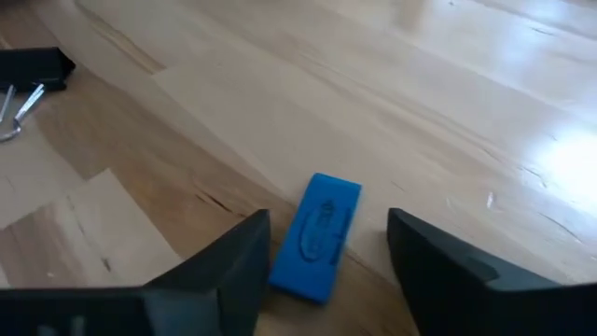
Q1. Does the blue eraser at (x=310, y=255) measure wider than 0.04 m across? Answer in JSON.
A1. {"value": false}

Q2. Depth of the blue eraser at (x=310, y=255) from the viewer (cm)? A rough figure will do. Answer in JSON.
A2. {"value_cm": 9}

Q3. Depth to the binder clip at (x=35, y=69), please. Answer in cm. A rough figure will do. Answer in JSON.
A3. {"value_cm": 14}

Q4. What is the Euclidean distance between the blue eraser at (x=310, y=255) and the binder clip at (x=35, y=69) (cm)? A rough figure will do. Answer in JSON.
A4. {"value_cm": 15}

